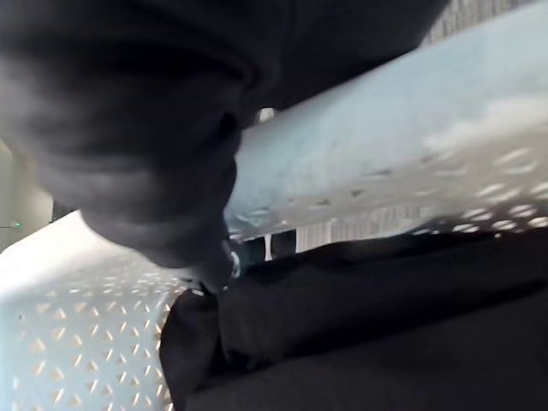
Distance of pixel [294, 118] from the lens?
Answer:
67mm
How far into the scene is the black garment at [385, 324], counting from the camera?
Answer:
104mm
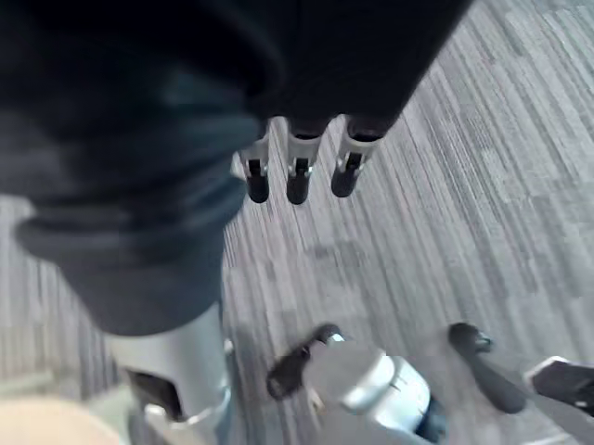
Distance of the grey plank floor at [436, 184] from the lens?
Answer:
655mm
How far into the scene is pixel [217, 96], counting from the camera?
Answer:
67mm
